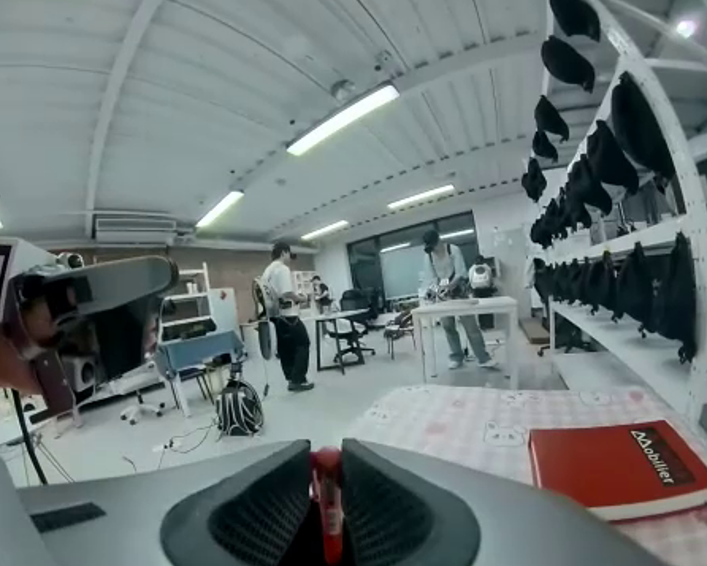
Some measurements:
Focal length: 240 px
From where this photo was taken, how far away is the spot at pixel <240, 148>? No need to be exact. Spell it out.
two hundred sixty centimetres
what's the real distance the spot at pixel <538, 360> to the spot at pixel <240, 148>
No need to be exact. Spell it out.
four hundred twenty-two centimetres
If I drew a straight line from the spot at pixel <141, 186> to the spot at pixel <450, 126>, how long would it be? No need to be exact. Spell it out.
four hundred sixteen centimetres
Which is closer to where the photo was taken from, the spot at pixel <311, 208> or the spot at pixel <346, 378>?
the spot at pixel <346, 378>
